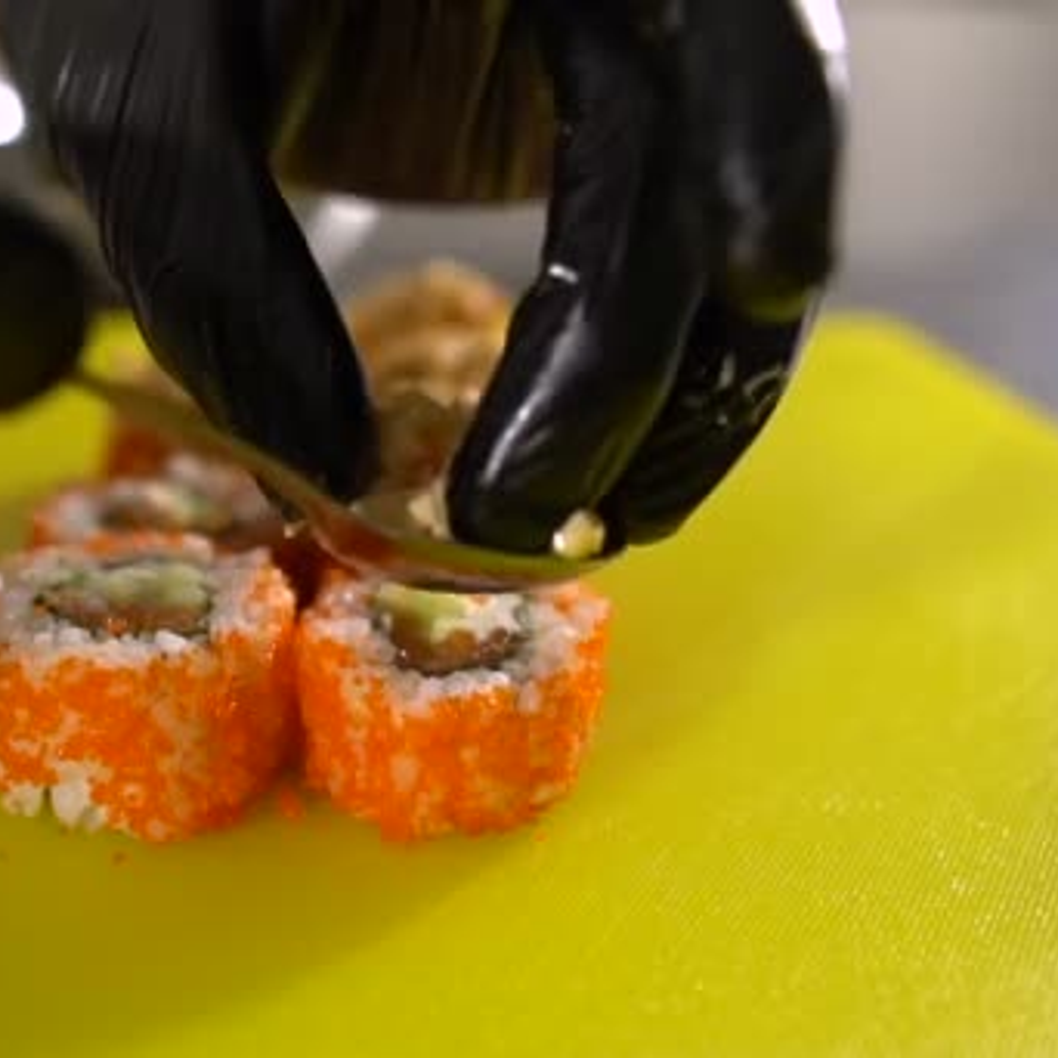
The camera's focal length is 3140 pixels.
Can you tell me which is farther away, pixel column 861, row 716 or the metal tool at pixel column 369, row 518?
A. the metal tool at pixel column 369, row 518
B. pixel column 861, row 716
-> B
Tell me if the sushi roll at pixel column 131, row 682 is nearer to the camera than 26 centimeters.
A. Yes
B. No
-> B
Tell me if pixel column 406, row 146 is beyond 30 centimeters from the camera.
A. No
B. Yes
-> B
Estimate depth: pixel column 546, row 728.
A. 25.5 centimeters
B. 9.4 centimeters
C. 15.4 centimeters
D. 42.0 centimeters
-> D
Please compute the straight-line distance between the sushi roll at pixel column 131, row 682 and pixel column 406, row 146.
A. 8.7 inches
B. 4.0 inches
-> B
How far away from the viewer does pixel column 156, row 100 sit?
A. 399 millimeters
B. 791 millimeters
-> A
